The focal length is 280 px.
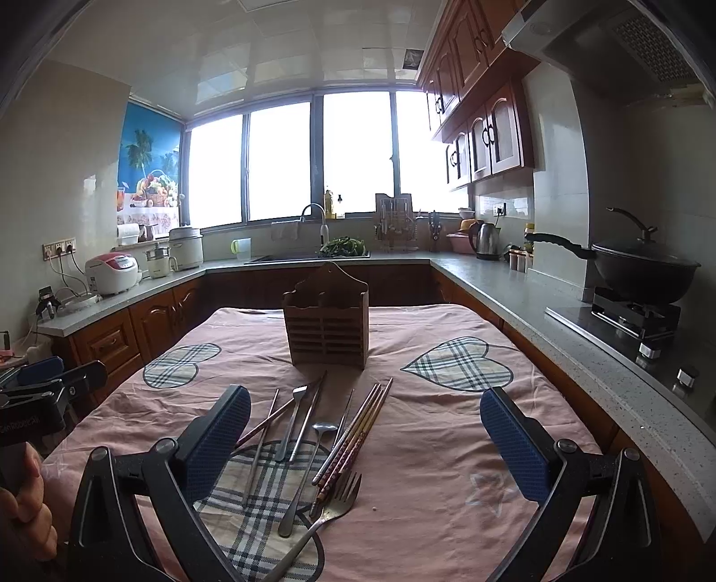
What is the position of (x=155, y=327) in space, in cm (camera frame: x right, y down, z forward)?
(-106.2, 10.1, 110.9)

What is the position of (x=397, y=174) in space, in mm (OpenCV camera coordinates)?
(275, -1098, 2087)

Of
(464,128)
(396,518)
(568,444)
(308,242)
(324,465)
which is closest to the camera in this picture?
(568,444)

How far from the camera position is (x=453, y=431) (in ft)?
0.993

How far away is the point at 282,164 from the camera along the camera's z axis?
2.096 metres

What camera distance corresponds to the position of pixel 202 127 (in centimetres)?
193.5

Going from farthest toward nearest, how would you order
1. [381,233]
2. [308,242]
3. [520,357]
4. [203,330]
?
[308,242] > [381,233] > [203,330] > [520,357]

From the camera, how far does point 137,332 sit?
96.8 cm

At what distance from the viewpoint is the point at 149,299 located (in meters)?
1.061

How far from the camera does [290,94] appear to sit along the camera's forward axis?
1.848 metres

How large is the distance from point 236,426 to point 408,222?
189.8 cm

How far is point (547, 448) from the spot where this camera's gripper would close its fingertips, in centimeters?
8.7

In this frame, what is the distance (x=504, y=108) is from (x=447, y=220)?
1.078 metres

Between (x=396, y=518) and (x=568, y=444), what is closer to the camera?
(x=568, y=444)

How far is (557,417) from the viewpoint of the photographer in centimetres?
29.6

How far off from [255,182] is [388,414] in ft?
7.855

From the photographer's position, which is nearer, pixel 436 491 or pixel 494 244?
pixel 436 491

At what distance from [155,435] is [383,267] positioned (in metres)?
1.403

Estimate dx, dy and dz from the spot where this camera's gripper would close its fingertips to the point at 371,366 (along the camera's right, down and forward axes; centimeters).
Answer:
(1.3, 7.2, 36.8)

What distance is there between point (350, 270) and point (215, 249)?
136.5 cm

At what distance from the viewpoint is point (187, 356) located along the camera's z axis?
51.8 cm

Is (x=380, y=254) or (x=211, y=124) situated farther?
(x=211, y=124)

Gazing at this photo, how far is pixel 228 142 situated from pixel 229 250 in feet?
3.496

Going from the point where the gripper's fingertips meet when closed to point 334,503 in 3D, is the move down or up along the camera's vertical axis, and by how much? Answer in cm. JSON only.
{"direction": "down", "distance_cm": 15.6}

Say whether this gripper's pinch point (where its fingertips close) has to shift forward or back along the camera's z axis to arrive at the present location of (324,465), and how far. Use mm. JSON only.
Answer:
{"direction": "forward", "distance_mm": 134}

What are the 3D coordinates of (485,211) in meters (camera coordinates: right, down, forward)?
(0.937, -0.741, 1.893)

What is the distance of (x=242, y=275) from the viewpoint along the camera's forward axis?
1.583 metres
